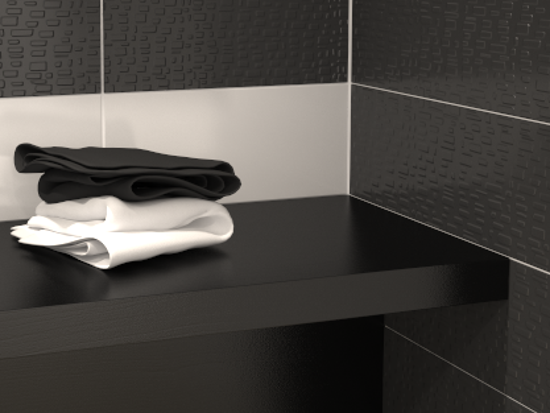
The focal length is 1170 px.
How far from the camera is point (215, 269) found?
2242 mm

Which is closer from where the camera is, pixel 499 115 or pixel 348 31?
pixel 499 115

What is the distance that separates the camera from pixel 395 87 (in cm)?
271

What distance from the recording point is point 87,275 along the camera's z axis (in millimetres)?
2185

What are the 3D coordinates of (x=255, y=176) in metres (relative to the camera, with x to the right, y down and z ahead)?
(-0.05, -0.07, 2.84)

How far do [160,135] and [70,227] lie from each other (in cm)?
47

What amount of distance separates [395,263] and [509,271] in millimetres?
238

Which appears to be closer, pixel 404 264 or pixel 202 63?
pixel 404 264

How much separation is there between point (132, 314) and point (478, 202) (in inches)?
31.4

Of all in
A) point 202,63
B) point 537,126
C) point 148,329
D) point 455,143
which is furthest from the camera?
point 202,63

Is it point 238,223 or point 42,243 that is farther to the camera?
point 238,223

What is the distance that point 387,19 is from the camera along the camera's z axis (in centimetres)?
271

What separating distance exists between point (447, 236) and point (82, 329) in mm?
876

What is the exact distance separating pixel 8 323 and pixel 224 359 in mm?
814

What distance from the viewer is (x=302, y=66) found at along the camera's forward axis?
2.84 metres

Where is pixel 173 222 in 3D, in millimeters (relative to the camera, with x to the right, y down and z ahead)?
(-202, 32, 2335)

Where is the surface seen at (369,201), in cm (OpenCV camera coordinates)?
(23, -1, 286)

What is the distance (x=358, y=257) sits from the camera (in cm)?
235

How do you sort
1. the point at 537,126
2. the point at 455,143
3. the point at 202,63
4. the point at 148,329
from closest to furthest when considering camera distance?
1. the point at 148,329
2. the point at 537,126
3. the point at 455,143
4. the point at 202,63

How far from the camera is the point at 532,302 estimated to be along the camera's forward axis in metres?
2.33

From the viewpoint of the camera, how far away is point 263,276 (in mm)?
2205

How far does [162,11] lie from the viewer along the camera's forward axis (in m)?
2.66

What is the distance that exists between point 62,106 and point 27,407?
0.66 meters
